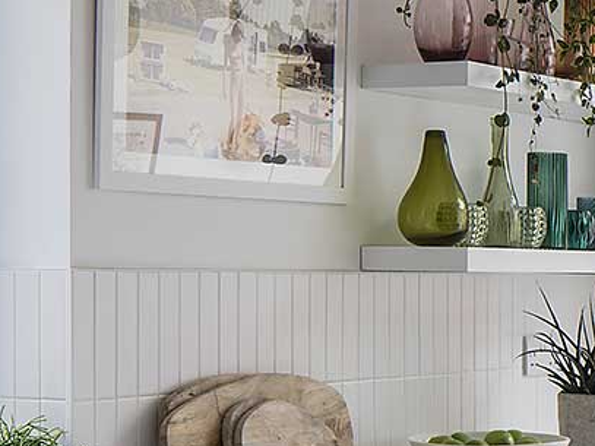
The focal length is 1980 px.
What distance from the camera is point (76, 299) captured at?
2.67m

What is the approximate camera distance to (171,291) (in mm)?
2828

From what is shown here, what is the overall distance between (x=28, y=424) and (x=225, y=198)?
0.50m

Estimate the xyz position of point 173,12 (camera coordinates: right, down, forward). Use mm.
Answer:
(-171, -297, 2851)

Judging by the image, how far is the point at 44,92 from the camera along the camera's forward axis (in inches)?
107

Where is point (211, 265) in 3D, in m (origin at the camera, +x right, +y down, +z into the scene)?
(-0.12, 0.06, 2.93)

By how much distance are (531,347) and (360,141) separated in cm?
62

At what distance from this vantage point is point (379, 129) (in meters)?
3.30

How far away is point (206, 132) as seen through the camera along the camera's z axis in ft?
9.51

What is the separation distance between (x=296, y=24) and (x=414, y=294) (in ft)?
1.75

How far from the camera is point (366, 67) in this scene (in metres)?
3.22

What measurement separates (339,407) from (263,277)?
23cm

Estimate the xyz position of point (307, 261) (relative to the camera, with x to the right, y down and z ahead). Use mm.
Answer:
(18, 60, 3130)

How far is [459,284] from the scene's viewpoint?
136 inches

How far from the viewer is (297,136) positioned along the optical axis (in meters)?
3.09

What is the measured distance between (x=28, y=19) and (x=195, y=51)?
255 mm

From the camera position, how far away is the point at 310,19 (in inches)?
123
